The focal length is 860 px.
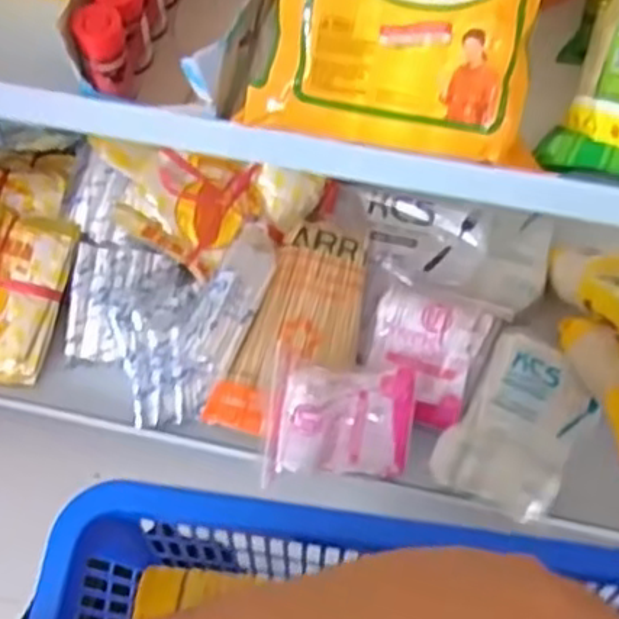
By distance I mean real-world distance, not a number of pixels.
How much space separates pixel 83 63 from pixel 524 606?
33.1cm

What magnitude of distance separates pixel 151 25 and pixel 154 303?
37.7cm

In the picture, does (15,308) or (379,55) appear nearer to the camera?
(379,55)

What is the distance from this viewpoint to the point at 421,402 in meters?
0.790

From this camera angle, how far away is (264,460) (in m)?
0.770

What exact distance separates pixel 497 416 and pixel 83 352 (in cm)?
40.0

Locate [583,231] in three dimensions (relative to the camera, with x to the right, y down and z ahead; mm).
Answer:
(265, -76, 852)

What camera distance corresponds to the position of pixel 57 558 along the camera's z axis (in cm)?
33.1

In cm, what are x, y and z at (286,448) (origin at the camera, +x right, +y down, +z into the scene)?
(-2.1, 12.3, 75.8)

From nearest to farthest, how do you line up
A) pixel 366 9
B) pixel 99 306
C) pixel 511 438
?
pixel 366 9, pixel 511 438, pixel 99 306

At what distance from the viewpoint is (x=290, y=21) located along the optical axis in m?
0.401

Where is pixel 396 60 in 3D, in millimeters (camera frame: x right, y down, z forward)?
(39, -112, 392)

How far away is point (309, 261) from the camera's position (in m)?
0.804

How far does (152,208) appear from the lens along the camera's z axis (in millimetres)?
804

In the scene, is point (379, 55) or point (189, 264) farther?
point (189, 264)

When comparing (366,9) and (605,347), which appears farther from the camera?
(605,347)

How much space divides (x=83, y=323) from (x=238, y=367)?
0.167 m

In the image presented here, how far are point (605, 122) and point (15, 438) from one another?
0.724m

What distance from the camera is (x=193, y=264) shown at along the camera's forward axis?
0.817 metres

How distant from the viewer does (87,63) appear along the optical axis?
43.1 centimetres

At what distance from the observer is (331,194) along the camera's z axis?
2.926ft

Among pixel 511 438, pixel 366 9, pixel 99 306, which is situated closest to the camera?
pixel 366 9

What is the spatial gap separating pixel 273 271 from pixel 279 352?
7.9cm
